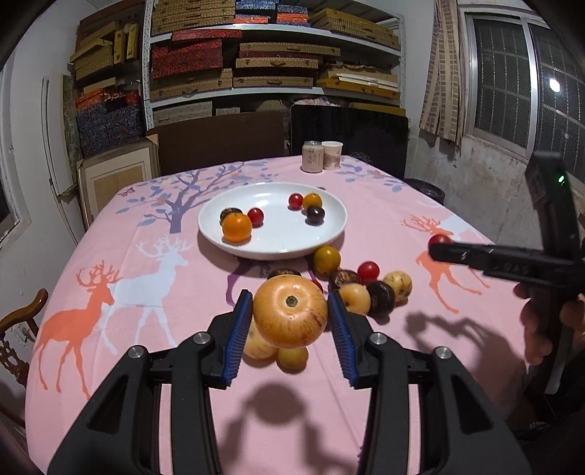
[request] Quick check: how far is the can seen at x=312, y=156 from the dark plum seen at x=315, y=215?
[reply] About 32.1 cm.
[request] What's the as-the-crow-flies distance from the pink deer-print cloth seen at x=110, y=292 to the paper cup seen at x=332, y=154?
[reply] My estimate is 66.4 cm.
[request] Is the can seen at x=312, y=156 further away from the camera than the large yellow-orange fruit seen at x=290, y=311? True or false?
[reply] true
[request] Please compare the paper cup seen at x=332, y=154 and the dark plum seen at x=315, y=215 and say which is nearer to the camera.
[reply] It looks like the dark plum is nearer.
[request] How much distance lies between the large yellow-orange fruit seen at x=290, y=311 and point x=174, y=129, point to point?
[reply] Around 146.4 cm.
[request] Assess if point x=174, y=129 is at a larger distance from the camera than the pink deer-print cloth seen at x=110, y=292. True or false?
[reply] true
